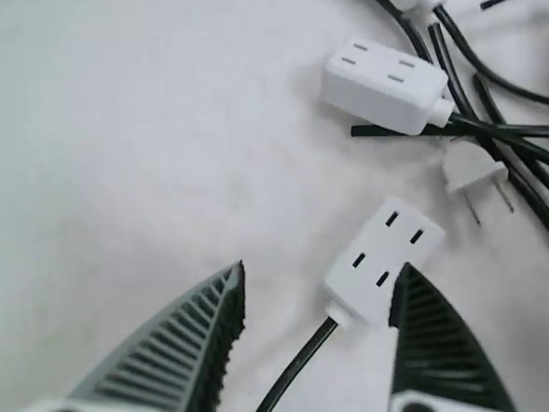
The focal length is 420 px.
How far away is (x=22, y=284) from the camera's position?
9.11 inches

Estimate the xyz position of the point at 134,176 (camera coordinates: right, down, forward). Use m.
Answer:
(-0.076, -0.016, 0.229)

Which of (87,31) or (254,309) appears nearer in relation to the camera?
(254,309)

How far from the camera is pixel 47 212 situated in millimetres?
237

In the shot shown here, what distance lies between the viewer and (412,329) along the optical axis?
0.106m

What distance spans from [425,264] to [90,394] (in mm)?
148

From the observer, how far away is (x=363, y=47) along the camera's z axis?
190 mm

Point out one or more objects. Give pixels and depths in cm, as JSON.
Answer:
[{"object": "loose two-prong plug", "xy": [473, 173], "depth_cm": 18.5}]

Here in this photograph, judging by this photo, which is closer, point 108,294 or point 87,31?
point 108,294

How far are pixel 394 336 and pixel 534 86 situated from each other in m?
0.129

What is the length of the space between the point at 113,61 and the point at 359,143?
153mm

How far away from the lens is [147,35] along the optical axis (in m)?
0.245

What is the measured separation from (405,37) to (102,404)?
203 millimetres

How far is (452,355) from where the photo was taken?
0.318 feet

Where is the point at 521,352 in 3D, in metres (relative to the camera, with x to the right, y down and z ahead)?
(0.101, 0.060, 0.175)

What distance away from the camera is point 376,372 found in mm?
185

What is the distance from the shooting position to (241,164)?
0.217 m
